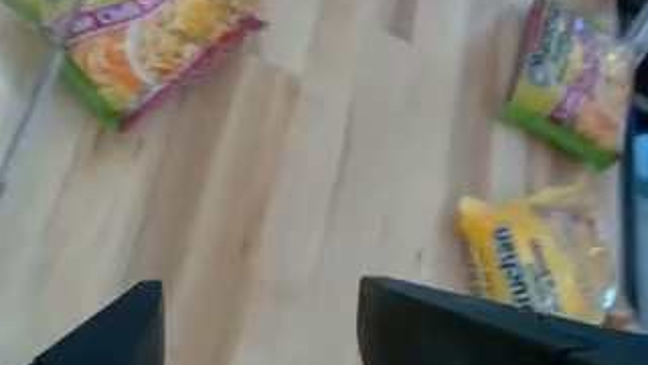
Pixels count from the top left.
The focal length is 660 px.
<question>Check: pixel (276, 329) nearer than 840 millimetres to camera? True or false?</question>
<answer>true</answer>
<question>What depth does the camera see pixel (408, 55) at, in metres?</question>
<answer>0.567 metres</answer>
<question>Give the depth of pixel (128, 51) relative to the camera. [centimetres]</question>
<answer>38.3 centimetres</answer>
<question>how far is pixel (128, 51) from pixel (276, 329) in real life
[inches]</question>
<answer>7.6 inches</answer>
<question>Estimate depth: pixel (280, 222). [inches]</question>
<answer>17.3 inches</answer>
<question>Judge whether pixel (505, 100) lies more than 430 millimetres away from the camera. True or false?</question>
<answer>true</answer>
